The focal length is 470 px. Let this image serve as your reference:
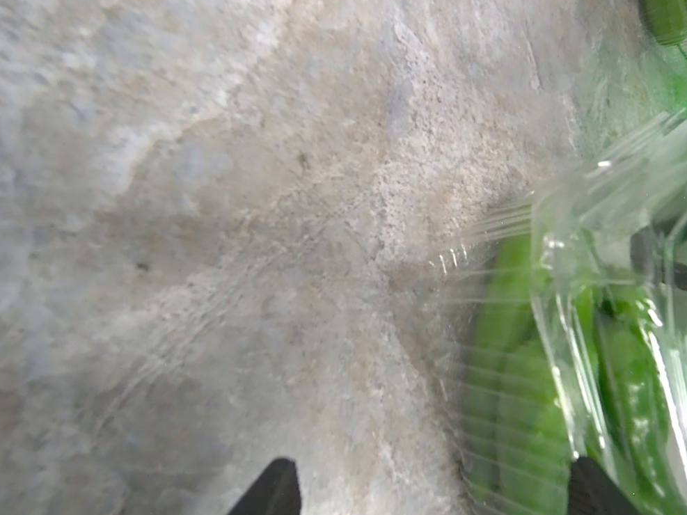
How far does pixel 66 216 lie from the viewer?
97 mm

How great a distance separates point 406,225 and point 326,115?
0.128 ft

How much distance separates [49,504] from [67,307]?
0.102ft

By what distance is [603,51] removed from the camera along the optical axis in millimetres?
232

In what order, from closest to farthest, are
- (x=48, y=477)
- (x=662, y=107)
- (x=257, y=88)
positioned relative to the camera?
(x=48, y=477) → (x=257, y=88) → (x=662, y=107)

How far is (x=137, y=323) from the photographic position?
0.103 m

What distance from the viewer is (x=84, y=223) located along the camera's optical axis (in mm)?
98

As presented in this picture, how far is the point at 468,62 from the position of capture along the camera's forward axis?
16.3 centimetres

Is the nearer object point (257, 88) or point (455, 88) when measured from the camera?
point (257, 88)

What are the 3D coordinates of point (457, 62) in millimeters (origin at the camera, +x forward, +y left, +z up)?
(160, -42, 67)

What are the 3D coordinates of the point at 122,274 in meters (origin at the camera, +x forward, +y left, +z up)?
(0.102, 0.041, -0.002)

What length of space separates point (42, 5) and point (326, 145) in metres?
0.062

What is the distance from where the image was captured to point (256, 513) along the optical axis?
0.280 feet

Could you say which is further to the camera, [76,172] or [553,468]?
[553,468]

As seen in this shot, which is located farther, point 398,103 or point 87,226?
point 398,103

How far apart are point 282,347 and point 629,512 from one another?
3.10 inches

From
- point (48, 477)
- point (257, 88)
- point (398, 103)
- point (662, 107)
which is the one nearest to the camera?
point (48, 477)

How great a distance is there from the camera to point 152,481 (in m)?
0.104

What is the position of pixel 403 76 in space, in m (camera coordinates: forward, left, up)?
(0.145, -0.020, 0.055)

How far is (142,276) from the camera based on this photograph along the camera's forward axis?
0.339ft

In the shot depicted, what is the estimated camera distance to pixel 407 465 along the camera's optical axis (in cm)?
14.0

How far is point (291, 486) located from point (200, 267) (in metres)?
0.046

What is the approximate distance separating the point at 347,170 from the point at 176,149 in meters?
0.044
